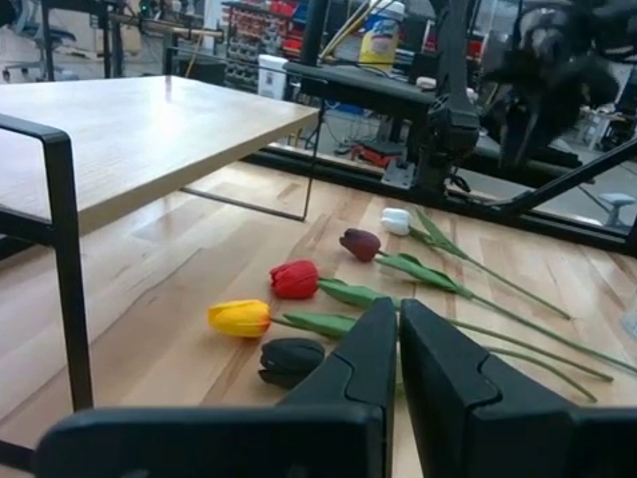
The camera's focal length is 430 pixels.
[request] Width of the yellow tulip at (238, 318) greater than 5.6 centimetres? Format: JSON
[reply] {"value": false}
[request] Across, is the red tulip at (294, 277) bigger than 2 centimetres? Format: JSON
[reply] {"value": true}
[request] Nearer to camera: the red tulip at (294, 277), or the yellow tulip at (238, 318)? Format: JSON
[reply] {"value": "yellow tulip"}
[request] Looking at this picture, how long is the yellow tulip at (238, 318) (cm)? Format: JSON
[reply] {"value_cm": 5}
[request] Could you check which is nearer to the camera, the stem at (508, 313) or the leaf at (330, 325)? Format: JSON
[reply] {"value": "leaf"}
